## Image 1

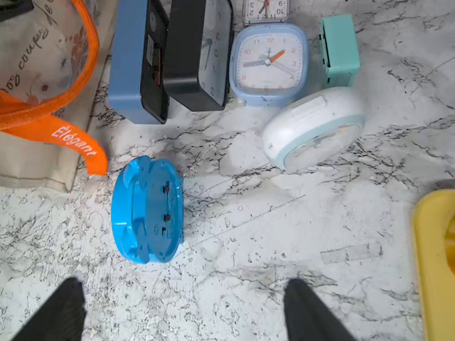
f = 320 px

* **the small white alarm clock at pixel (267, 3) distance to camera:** 40.4 centimetres
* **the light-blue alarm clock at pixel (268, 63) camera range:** 38.7 centimetres
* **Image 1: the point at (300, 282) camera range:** 9.8 centimetres
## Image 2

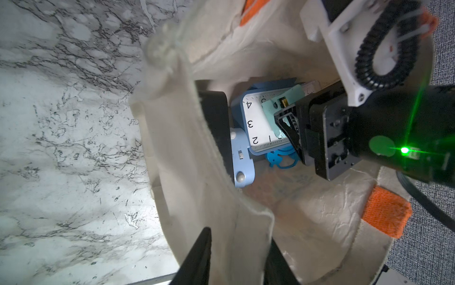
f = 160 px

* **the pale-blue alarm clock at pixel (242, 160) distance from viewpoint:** 22.3 centimetres
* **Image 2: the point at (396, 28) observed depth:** 8.5 centimetres
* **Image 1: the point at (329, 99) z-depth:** 30.0 centimetres
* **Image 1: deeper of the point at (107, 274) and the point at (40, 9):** the point at (107, 274)
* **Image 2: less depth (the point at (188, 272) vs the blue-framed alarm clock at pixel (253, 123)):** the point at (188, 272)
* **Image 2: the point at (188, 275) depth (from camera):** 6.1 centimetres
